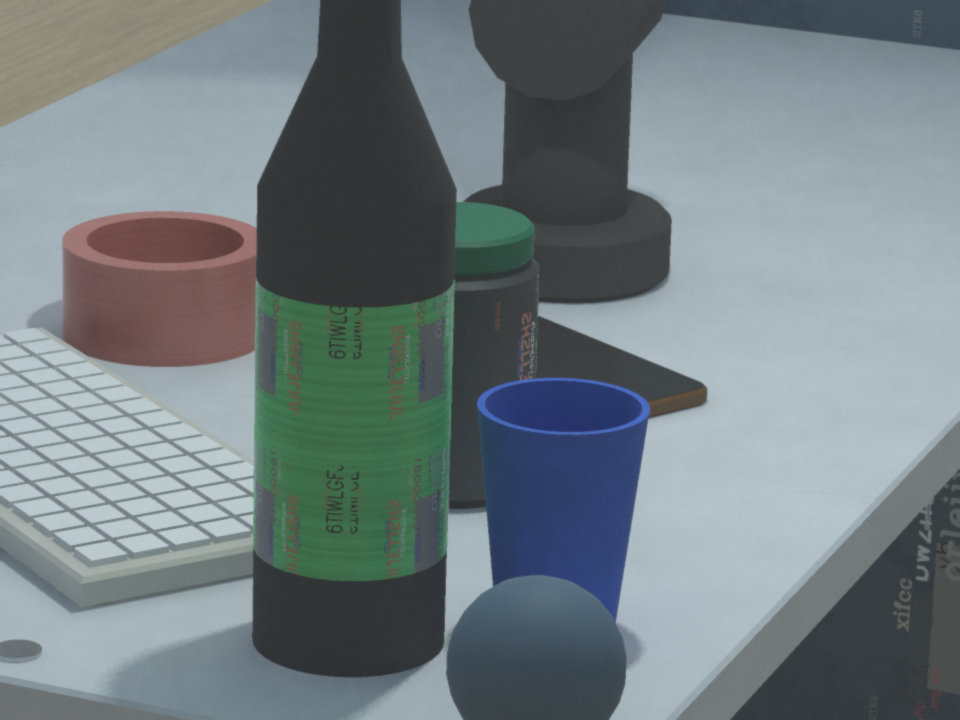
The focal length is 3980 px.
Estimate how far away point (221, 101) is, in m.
2.354
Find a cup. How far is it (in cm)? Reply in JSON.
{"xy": [562, 480], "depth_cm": 153.9}
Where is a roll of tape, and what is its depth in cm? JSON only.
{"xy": [160, 288], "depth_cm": 187.3}
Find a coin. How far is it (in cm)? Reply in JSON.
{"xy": [19, 651], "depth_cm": 154.7}
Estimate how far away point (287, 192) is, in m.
1.488
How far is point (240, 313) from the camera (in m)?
1.896
